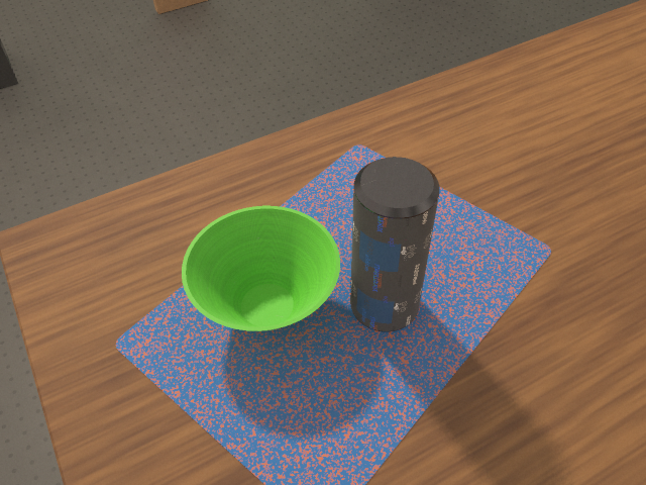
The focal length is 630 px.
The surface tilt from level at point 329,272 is 58°.
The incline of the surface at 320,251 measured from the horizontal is 58°.
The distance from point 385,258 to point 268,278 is 129 mm.
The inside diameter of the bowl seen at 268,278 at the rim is 107 mm.
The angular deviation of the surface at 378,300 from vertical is 0°.
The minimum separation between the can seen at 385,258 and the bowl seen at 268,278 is 8 mm.
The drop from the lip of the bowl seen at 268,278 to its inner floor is 52 mm.
